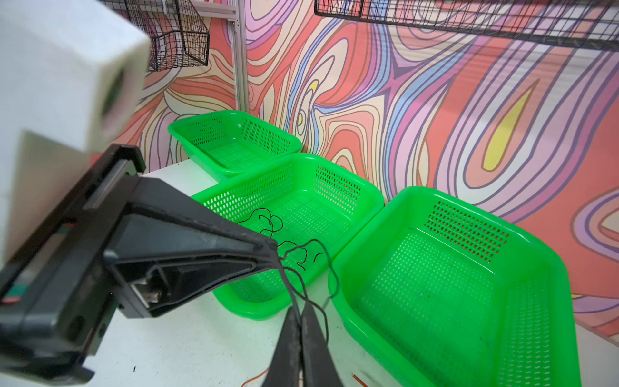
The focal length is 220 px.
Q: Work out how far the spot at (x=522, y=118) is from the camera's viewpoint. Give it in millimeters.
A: around 367 millimeters
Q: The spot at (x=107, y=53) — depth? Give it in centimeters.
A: around 5.2 centimeters
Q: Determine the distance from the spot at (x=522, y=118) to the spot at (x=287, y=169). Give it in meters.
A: around 0.456 meters
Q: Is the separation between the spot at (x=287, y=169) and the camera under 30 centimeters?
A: no
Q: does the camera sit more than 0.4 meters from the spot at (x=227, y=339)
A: no
